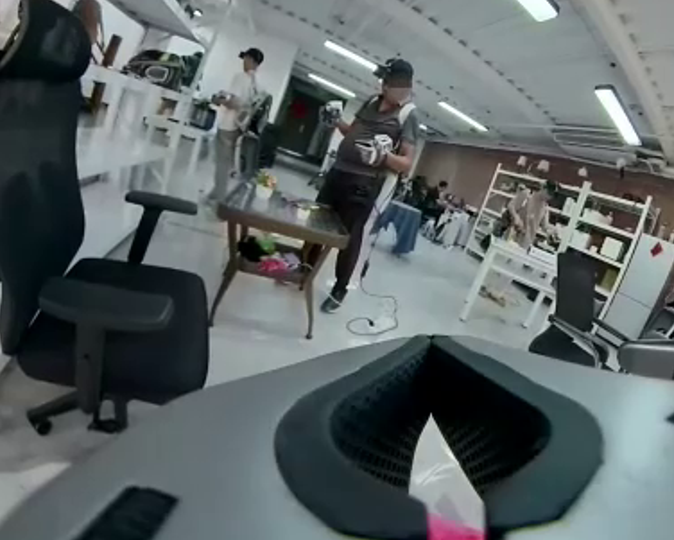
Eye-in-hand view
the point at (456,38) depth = 2316 mm.
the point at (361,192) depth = 1674 mm.
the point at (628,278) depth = 2136 mm.
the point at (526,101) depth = 2845 mm.
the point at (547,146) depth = 3514 mm.
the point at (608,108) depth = 1450 mm.
